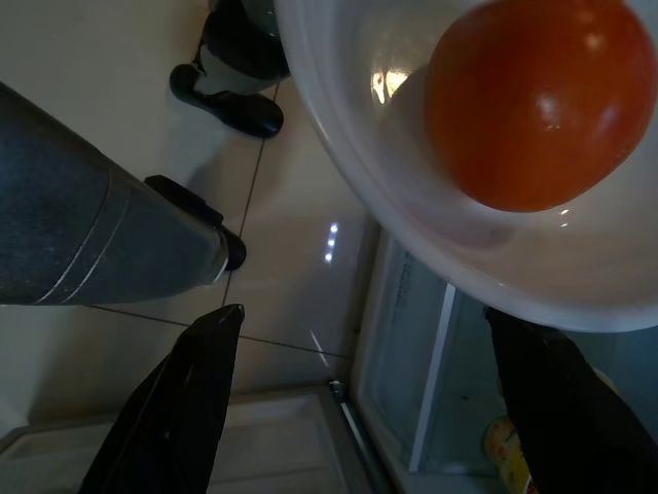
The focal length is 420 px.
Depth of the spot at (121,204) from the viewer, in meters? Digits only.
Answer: 0.206
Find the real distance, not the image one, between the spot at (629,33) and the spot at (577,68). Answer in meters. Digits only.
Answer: 0.013
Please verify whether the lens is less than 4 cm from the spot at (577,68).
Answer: No.
